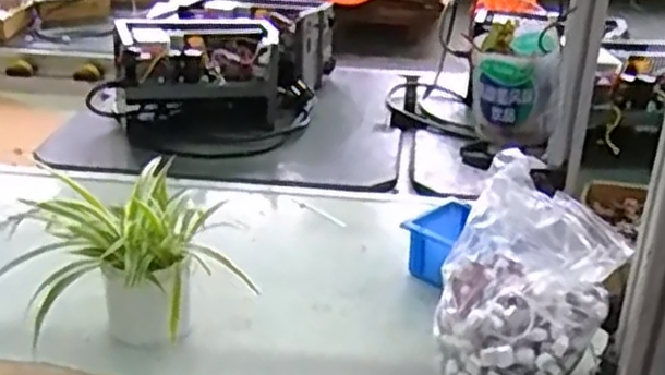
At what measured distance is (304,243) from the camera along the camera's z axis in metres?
1.085

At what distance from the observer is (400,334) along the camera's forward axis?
2.905 feet

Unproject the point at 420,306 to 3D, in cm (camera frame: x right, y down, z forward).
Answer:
(10.2, 13.8, 93.2)

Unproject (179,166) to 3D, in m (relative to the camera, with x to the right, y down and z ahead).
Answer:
(-0.235, -0.033, 1.227)

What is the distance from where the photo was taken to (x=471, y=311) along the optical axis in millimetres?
734

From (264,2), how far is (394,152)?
49.4 cm

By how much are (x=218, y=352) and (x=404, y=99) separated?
2.752ft

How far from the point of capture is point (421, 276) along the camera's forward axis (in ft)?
3.206

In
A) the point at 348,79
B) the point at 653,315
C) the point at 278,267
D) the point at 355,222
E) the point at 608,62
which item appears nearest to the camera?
the point at 653,315

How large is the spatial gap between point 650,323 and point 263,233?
56.7 centimetres

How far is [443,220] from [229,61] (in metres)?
0.584

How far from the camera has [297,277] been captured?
0.996 m

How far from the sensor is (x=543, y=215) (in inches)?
30.26

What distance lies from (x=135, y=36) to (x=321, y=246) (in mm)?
541

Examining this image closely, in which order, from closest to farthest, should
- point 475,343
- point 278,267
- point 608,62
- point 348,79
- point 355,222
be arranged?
point 475,343
point 278,267
point 355,222
point 608,62
point 348,79

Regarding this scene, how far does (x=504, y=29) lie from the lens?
580mm

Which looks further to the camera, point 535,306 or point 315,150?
point 315,150

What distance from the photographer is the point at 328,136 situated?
1398 millimetres

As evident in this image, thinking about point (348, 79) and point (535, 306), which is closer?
point (535, 306)

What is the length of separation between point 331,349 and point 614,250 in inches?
12.24

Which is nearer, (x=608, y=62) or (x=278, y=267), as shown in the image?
(x=278, y=267)

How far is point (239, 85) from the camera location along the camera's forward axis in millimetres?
1431

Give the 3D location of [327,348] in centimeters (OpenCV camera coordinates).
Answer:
(-0.5, 17.3, 86.3)
